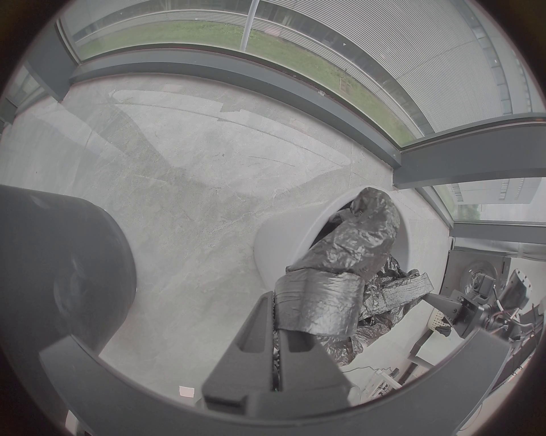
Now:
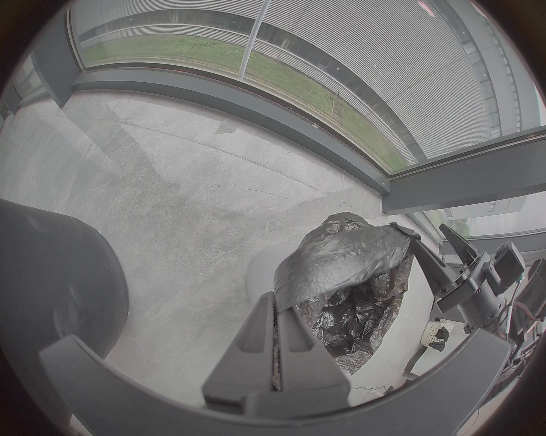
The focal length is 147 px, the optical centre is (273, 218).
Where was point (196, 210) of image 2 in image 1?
[201, 180]
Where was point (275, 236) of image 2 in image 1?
[282, 205]
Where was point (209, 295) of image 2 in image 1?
[217, 266]
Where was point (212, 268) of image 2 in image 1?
[219, 238]
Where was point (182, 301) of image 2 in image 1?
[189, 273]
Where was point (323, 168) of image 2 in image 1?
[331, 136]
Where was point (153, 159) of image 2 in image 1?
[155, 133]
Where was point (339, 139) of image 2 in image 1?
[346, 107]
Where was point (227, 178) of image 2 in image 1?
[232, 147]
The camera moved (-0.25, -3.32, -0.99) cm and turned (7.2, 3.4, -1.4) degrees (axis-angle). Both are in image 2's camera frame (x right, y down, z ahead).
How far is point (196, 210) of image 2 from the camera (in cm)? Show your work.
Match in image 1: (201, 180)
Lens distortion: too large to triangulate
Depth by eye: about 31.1 cm
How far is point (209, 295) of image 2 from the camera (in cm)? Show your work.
Match in image 1: (217, 266)
Lens distortion: too large to triangulate
Depth by eye: about 30.2 cm
